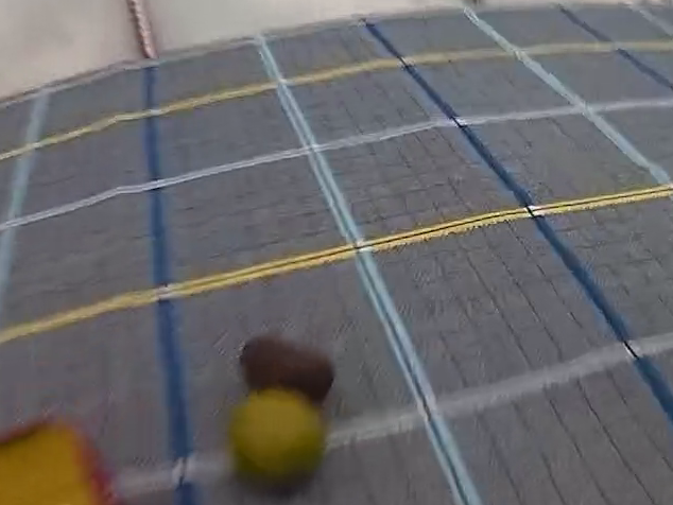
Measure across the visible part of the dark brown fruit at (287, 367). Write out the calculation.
Actual size: about 3.9 cm
Edges: (239, 358), (334, 377)
Size in the image = sqrt((334 - 239)^2 + (377 - 358)^2) = 97 px
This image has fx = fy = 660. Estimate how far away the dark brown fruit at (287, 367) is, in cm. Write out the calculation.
Depth = focal length * actual size / size in the image = 660 * 3.9 / 97 = 26.5 cm
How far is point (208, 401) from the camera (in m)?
0.29
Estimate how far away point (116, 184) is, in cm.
41.5
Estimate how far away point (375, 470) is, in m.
0.26
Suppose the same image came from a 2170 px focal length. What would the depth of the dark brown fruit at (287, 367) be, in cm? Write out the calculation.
Depth = focal length * actual size / size in the image = 2170 * 3.9 / 97 = 87.2 cm
